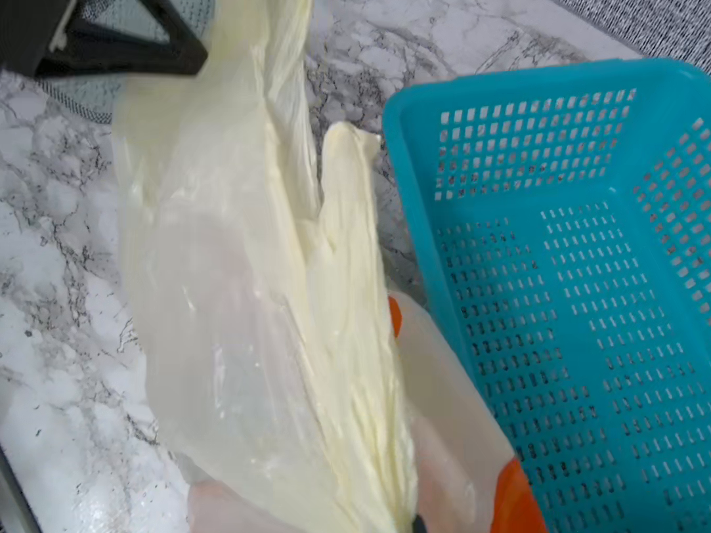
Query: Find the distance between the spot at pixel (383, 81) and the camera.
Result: 53.1 cm
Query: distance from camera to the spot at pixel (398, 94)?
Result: 33.6 cm
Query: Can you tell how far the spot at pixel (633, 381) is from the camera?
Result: 32.1 cm
